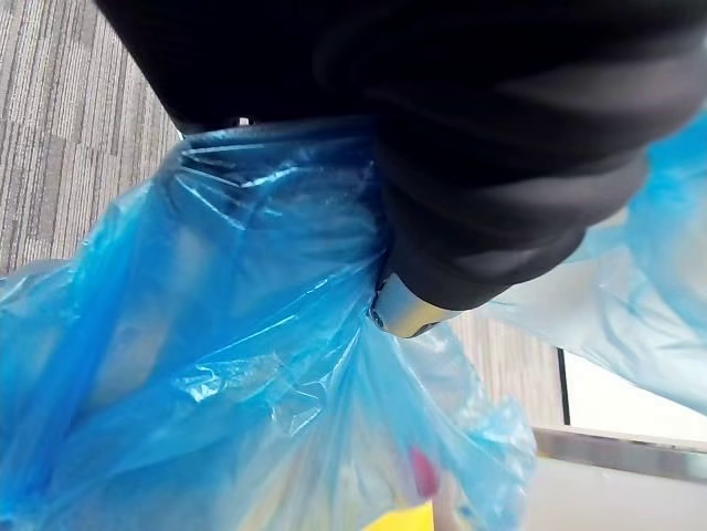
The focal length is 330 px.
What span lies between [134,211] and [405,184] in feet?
0.309

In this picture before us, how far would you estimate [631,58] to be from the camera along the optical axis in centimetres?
5.3

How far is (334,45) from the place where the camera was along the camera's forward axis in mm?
62

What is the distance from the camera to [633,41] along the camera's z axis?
46mm

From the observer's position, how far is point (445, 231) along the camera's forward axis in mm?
66

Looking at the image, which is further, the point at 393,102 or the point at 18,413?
the point at 18,413

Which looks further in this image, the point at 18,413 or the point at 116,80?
the point at 116,80

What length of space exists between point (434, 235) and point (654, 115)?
41 millimetres

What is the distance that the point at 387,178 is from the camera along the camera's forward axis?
0.235 feet

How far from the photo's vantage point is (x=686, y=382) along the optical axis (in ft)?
0.593

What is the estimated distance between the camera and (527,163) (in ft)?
0.180

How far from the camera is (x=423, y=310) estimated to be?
0.282 ft

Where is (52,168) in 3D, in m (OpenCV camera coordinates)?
(-0.473, -0.165, 0.508)

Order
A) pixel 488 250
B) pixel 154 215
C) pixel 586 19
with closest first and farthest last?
pixel 586 19 → pixel 488 250 → pixel 154 215

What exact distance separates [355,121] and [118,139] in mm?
673

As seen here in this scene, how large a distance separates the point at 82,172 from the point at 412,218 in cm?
66.8

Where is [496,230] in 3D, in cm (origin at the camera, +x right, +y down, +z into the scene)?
(2.5, -0.9, 6.3)

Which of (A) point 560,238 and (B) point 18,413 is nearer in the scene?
(A) point 560,238

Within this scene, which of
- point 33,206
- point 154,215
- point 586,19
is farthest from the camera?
point 33,206

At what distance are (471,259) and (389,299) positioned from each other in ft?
0.091

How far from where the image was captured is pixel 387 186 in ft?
0.238

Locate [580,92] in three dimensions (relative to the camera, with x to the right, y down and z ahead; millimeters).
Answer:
(35, -29, 53)
